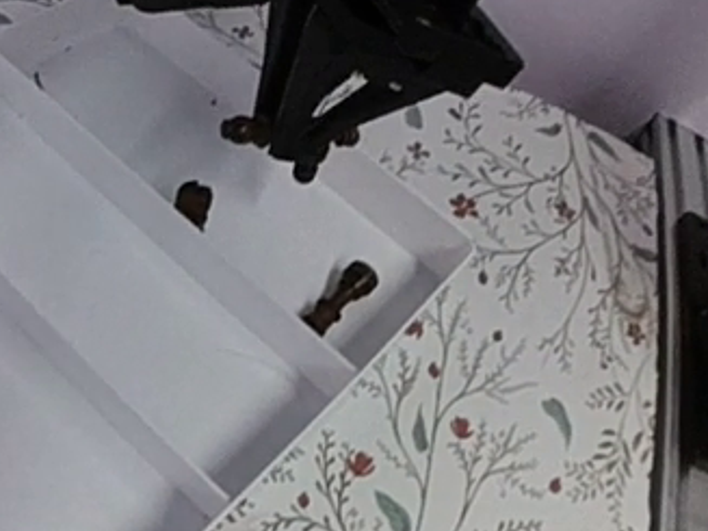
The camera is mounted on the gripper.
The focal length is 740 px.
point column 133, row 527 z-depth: 0.269 m.
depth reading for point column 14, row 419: 0.276 m.
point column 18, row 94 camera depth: 0.357 m.
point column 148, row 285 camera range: 0.335 m.
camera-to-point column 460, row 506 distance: 0.323 m.
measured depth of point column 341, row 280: 0.363 m.
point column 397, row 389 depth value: 0.348 m.
